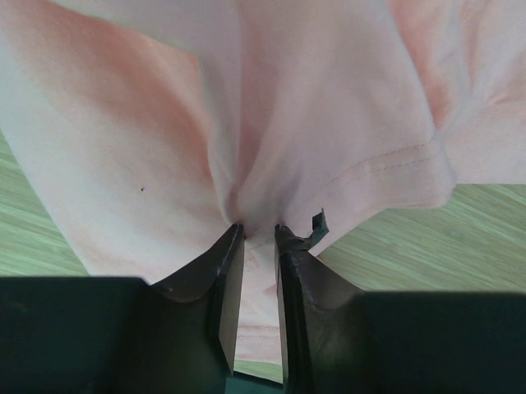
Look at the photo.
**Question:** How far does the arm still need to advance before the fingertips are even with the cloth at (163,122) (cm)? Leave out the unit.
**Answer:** 3.3

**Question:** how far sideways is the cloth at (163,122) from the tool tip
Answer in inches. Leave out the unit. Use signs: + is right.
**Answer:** -1.6

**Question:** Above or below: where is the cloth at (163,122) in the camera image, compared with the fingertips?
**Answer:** above

